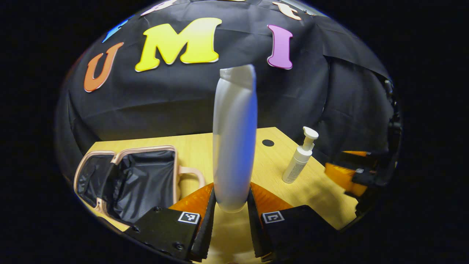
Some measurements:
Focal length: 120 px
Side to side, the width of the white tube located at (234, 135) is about 1.2 in.
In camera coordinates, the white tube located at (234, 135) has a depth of 3.0 in.
